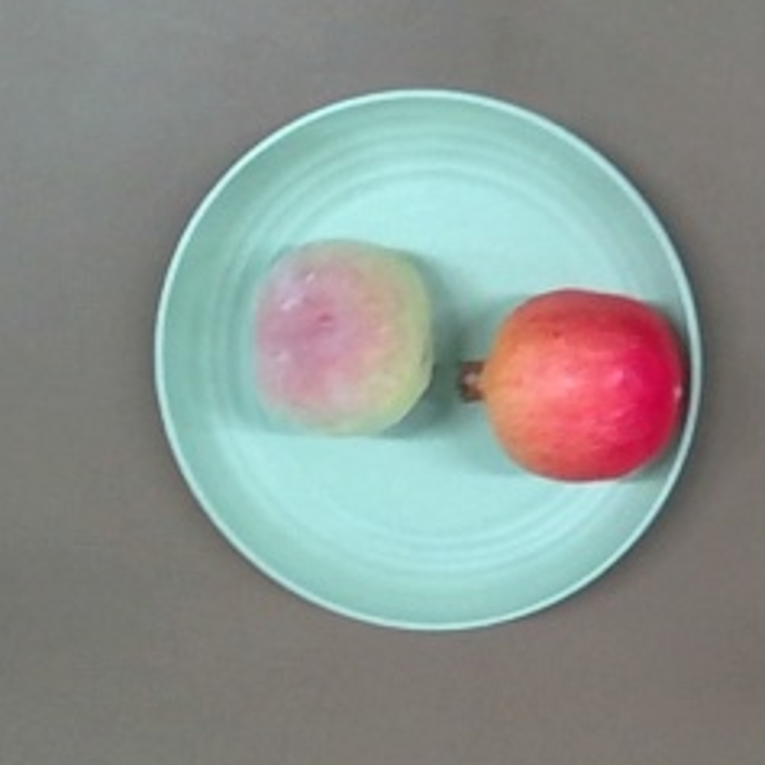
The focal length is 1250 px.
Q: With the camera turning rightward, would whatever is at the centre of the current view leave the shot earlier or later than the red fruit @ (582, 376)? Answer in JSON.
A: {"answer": "earlier"}
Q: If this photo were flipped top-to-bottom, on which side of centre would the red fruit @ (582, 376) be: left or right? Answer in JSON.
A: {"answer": "right"}
